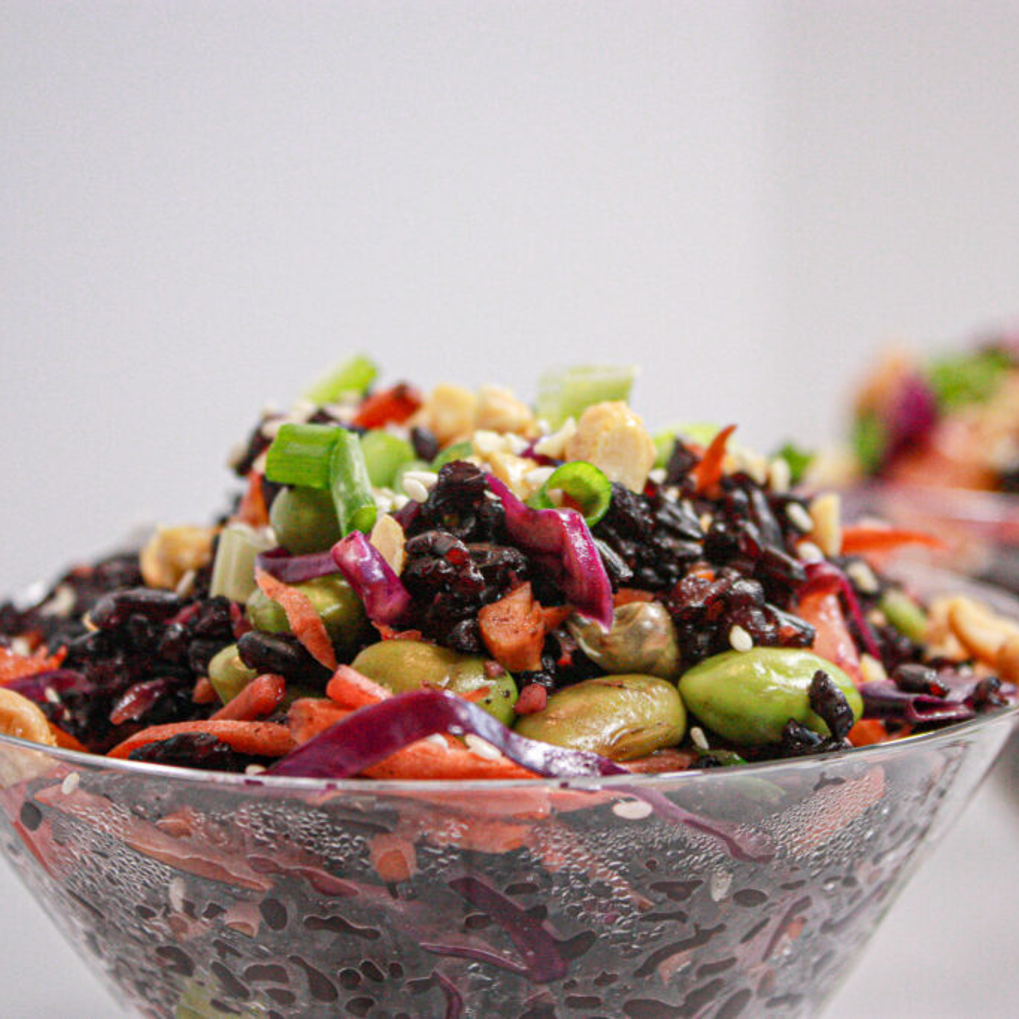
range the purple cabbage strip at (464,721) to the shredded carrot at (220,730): 26 millimeters.
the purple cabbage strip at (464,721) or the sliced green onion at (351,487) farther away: The sliced green onion.
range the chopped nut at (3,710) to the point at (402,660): 39 millimeters.
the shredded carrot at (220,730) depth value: 179 millimeters.
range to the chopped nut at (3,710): 185 millimeters.
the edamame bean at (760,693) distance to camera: 182 millimeters.
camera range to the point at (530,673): 186 millimeters.
